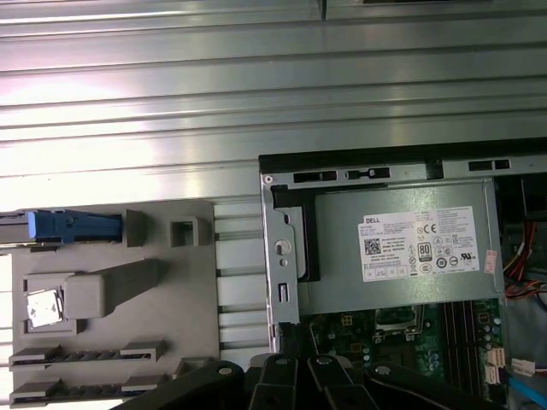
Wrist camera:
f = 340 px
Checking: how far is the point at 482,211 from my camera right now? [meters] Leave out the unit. 0.220
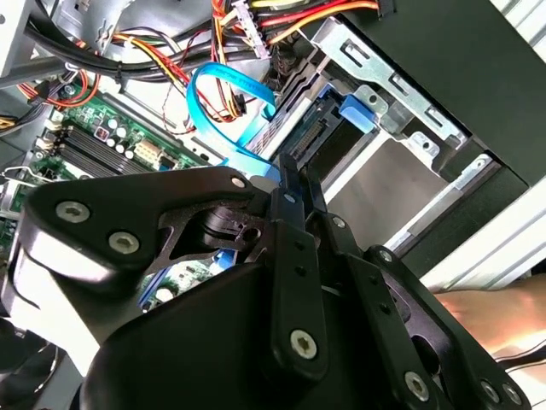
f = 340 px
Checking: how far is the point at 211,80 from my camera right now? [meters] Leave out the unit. 0.277
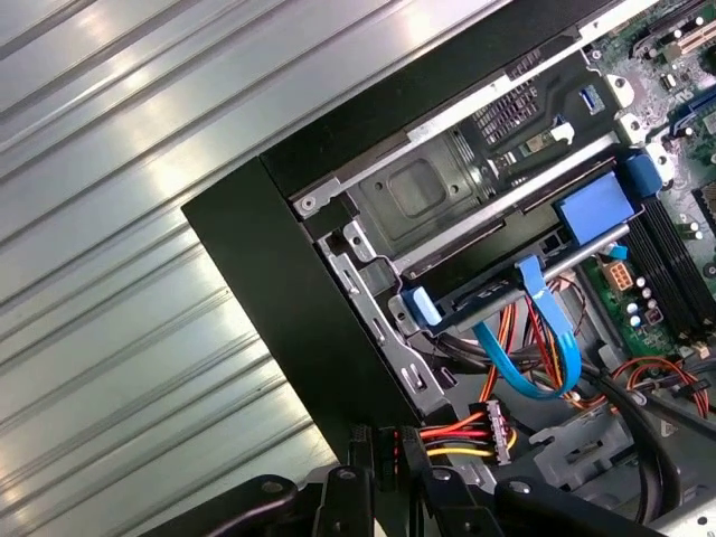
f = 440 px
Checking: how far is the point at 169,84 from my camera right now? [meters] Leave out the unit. 0.332
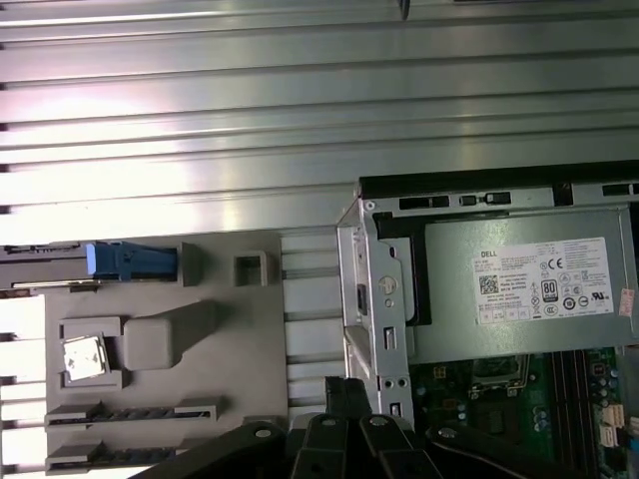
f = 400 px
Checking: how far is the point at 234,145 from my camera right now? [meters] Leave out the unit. 0.377
